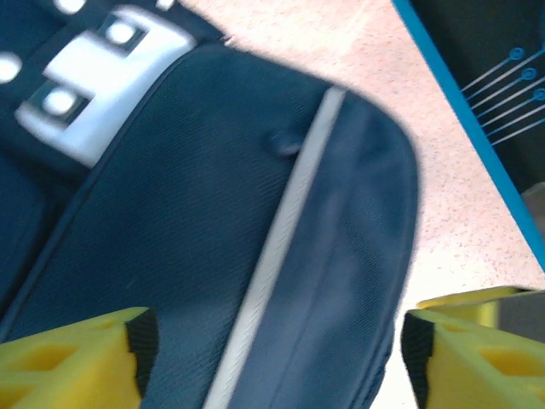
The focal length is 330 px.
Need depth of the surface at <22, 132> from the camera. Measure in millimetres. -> 181 mm.
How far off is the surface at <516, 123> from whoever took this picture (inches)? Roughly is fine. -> 21 in.
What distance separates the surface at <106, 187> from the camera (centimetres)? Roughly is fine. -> 17 cm.
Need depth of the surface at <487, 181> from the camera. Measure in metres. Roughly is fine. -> 0.53 m.
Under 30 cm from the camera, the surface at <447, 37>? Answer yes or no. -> No.
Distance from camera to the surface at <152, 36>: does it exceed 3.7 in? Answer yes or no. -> Yes.
